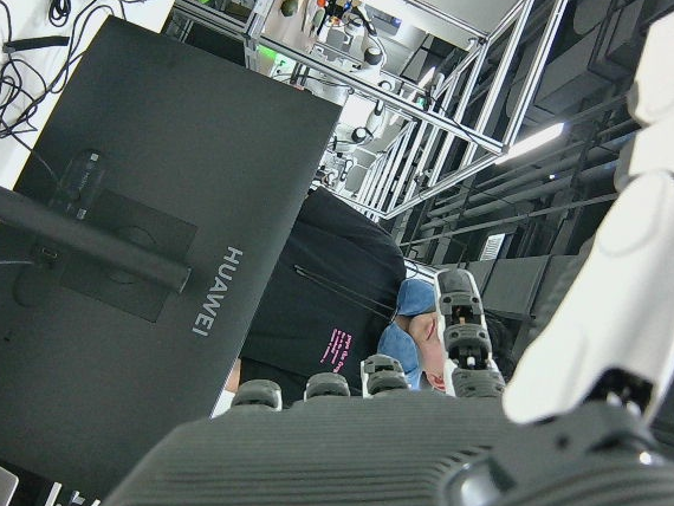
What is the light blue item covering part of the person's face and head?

A hood or cap

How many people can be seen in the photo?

One

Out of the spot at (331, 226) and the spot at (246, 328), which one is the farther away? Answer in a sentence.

As for the spot at (331, 226) and the spot at (246, 328), the farther away is the spot at (331, 226).

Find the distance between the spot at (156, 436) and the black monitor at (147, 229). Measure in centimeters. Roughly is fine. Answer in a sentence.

The segment joining the spot at (156, 436) and the black monitor at (147, 229) has a length of 24 centimeters.

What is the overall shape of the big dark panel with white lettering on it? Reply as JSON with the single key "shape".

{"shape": "rectangle"}

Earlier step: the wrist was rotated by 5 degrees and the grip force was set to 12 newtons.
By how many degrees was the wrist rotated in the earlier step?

The wrist was rotated by 5 degrees.

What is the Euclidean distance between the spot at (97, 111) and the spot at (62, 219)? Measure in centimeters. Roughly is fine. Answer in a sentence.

The spot at (62, 219) lies at a distance from the spot at (97, 111) of about 18 centimeters.

